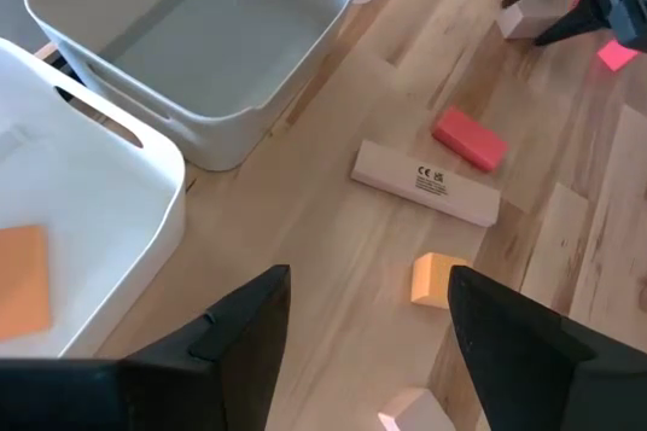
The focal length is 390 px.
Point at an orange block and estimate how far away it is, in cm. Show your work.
Location: (12, 267)
Edges: (7, 229), (15, 336)
Span in pixels = √((15 - 7)² + (336 - 229)²) = 107 px
Real span ≈ 6.1 cm
Depth = focal length × real span / span in pixels = 390 × 6.1 / 107 = 22.2 cm
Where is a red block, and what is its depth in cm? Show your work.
Location: (460, 133)
Edges: (439, 119), (500, 159)
Span in pixels = √((500 - 439)² + (159 - 119)²) = 73 px
Real span ≈ 6.0 cm
Depth = focal length × real span / span in pixels = 390 × 6.0 / 73 = 32.1 cm
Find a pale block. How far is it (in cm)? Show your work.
Location: (414, 413)
Edges: (382, 409), (442, 409)
Span in pixels = 442 - 382 = 60 px
Real span ≈ 3.7 cm
Depth = focal length × real span / span in pixels = 390 × 3.7 / 60 = 24.1 cm
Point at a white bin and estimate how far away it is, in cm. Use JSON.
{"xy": [202, 62], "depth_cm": 30.3}
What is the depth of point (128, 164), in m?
0.25
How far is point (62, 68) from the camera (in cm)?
27.1
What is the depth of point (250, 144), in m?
0.27
